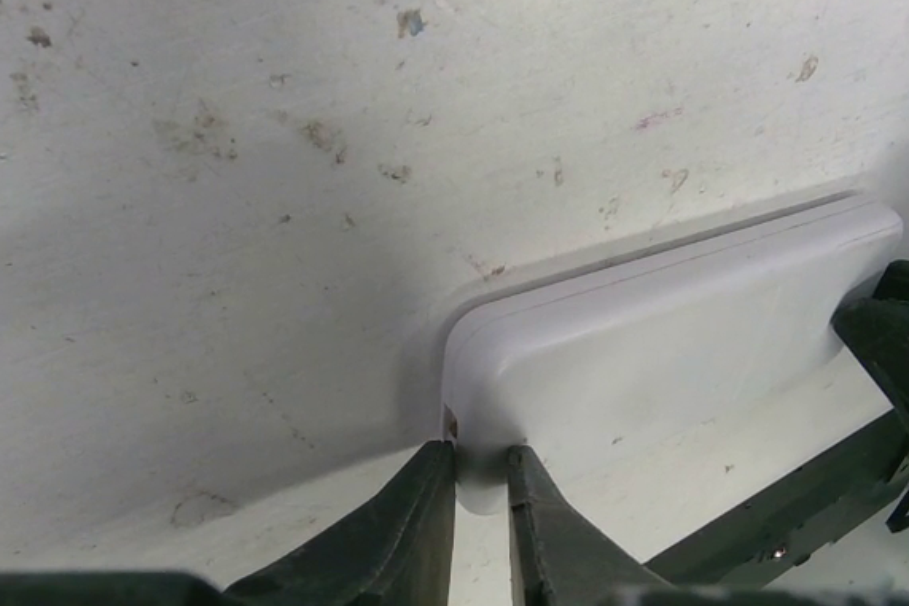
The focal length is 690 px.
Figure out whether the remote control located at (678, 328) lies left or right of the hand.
right
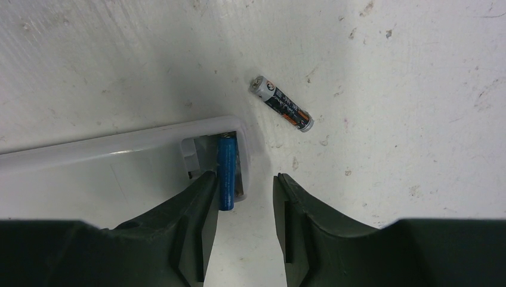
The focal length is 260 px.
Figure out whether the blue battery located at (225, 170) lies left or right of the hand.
left
